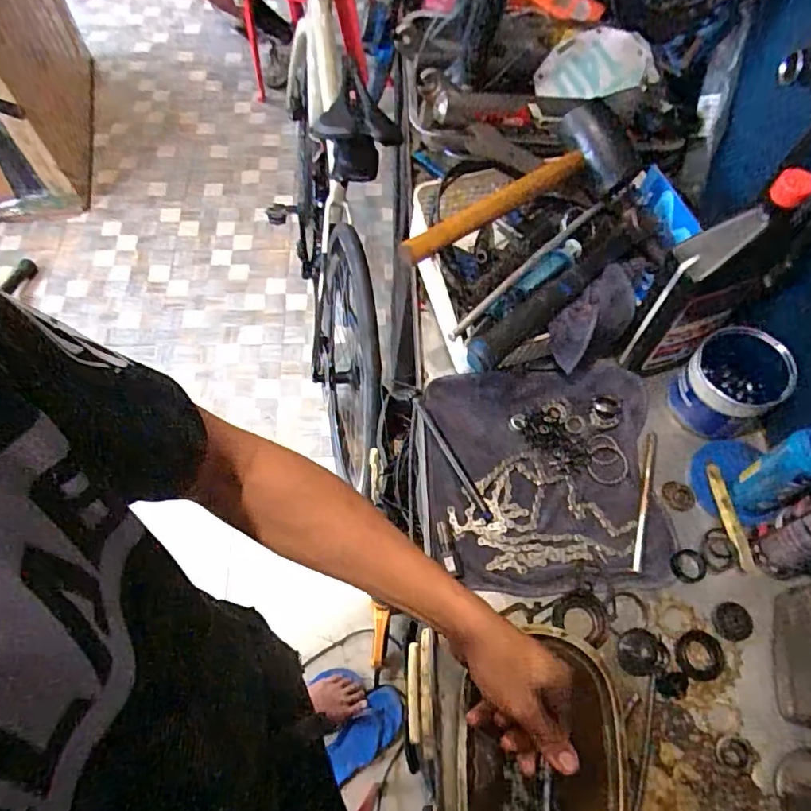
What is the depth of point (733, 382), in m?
0.582
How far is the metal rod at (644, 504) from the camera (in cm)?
61.7
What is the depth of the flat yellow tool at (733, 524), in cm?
60.6
